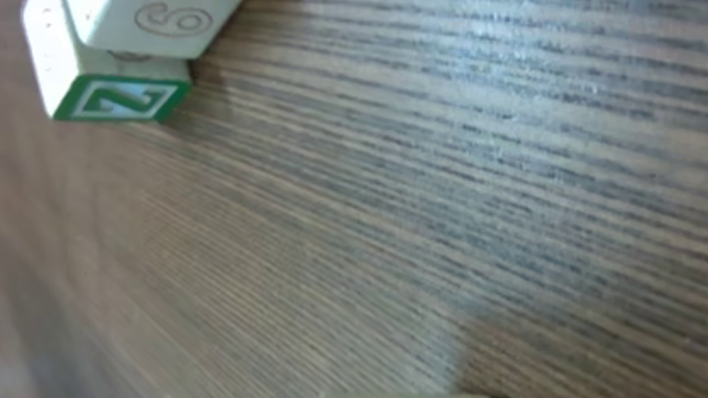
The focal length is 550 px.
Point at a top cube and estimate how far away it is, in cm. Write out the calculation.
Pixel: (149, 11)
Endpoints: (70, 13), (231, 13)
Apparent size = 231 − 70 = 161 px
True size ≈ 3.5 cm
Depth = focal length × true size ÷ apparent size = 550 × 3.5 ÷ 161 = 12.0 cm
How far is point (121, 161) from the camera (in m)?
0.193
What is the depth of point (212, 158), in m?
0.151
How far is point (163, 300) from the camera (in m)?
0.189
